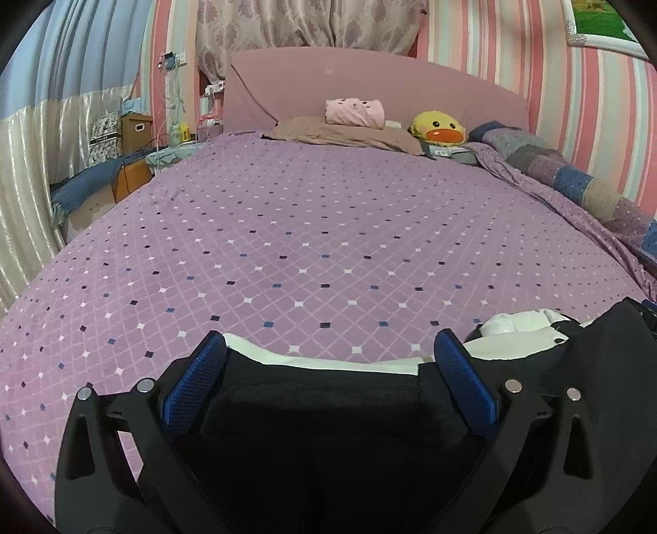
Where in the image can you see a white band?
[322, 365]

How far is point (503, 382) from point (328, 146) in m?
0.927

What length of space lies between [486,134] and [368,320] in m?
1.394

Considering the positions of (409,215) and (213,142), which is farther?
(213,142)

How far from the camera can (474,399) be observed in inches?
2.61

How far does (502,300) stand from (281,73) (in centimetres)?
143.8

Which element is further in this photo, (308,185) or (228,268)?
(308,185)

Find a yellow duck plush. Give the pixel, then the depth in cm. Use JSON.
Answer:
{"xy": [439, 129], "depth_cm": 105.5}

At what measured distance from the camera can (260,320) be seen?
0.203 metres

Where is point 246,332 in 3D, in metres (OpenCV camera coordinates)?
(-0.065, 0.059, 0.191)

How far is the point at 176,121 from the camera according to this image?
1.288 meters

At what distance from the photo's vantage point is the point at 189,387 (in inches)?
2.75

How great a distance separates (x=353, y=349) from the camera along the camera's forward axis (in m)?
0.187

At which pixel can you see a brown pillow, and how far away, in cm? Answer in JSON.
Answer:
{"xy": [350, 131], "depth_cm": 102.4}

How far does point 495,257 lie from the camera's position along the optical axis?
0.318 meters

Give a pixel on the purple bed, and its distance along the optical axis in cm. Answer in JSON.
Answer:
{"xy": [308, 247], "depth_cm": 30.0}

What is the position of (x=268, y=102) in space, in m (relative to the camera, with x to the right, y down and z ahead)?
(-0.321, -0.871, 1.156)

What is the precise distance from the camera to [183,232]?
30.8 cm

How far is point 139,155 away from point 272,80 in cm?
91.7

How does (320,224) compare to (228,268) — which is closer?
(228,268)

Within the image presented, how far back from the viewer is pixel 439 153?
104.3cm
